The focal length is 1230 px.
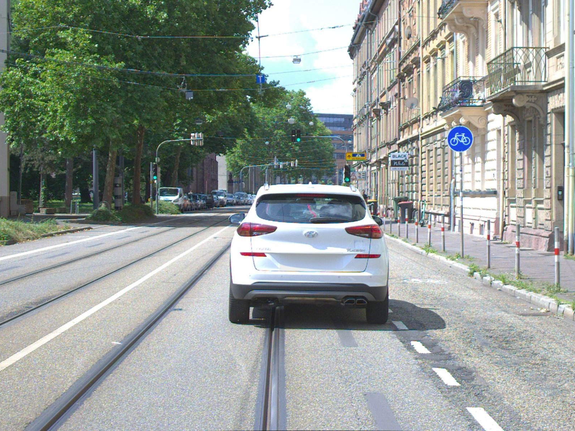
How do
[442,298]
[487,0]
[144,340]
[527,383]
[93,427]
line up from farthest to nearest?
1. [487,0]
2. [442,298]
3. [144,340]
4. [527,383]
5. [93,427]

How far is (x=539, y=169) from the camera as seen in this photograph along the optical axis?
109 feet

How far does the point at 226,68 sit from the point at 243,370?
170 feet

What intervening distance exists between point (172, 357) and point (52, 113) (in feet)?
158

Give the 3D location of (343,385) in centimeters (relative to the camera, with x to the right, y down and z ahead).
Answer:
(45, 135, 985)

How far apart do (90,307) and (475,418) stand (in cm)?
833

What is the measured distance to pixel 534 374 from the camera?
10747 mm

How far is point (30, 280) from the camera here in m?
21.0

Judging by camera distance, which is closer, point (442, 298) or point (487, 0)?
point (442, 298)

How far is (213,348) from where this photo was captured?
12.1 metres

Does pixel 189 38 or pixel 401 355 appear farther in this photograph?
pixel 189 38

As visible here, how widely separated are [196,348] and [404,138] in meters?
60.1

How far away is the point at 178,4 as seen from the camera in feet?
187

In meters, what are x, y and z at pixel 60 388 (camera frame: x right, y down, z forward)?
(-1.76, 1.33, 9.56)

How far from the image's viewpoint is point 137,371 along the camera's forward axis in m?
10.6

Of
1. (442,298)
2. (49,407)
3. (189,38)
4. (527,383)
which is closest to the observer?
(49,407)

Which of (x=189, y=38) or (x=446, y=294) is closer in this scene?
(x=446, y=294)

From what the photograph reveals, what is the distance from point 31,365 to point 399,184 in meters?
65.9

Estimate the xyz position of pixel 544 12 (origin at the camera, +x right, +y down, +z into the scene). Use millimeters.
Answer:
(6696, -5261, 32008)

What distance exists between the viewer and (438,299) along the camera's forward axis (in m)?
18.3

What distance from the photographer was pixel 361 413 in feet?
28.0

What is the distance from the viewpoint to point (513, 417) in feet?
28.2

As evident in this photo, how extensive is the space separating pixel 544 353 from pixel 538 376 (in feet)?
5.27
